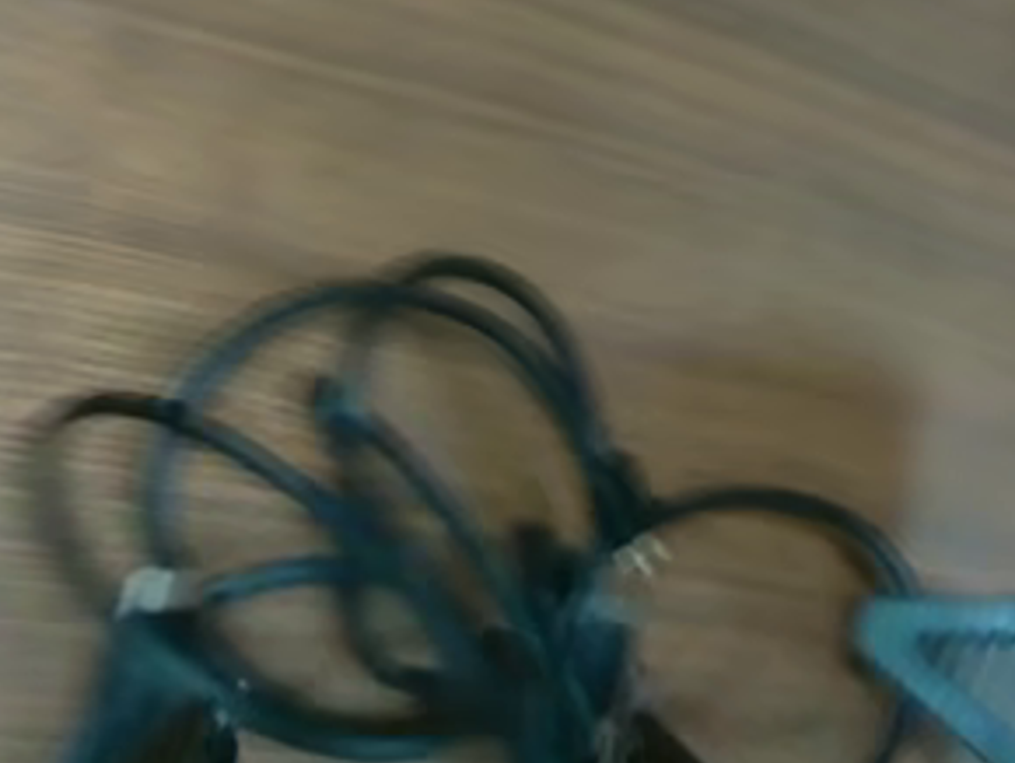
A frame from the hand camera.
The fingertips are 6.3 inches off the work surface.
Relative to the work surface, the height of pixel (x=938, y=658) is 1.5 inches.
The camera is 9.9 inches above the work surface.
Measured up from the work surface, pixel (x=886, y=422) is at 0.0 inches.
